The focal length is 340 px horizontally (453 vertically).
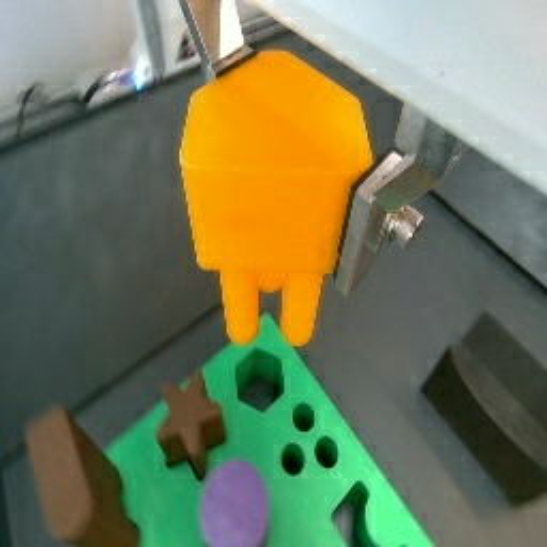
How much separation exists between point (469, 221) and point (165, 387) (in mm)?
477

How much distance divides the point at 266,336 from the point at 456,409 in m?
0.210

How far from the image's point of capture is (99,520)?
0.663 feet

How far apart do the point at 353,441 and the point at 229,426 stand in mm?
117

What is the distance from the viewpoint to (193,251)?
1.376 ft

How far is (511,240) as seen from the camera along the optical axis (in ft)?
1.560

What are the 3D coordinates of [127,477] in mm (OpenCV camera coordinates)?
(-124, 134, 295)

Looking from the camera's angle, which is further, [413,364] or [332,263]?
[413,364]

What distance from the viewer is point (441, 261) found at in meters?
0.484

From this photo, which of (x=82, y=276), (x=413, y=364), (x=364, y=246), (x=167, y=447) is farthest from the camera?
(x=413, y=364)

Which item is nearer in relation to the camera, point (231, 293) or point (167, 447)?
point (231, 293)

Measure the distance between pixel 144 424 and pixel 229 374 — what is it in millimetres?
88

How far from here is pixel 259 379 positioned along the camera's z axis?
38.9 cm

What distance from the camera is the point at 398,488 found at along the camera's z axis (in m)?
0.339

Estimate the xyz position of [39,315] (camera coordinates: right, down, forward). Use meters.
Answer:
(-0.238, 0.031, 0.347)

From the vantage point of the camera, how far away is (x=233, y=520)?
0.236m

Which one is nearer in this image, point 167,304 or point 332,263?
point 332,263

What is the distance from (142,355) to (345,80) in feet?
1.339

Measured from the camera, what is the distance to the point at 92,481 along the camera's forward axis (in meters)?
0.212

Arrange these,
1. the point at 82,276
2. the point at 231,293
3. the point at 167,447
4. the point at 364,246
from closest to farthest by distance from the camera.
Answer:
the point at 364,246 → the point at 231,293 → the point at 167,447 → the point at 82,276

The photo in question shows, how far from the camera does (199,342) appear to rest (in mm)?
416

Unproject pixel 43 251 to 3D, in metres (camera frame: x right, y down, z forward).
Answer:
(-0.232, -0.019, 0.345)

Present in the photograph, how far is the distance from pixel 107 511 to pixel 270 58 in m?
0.227
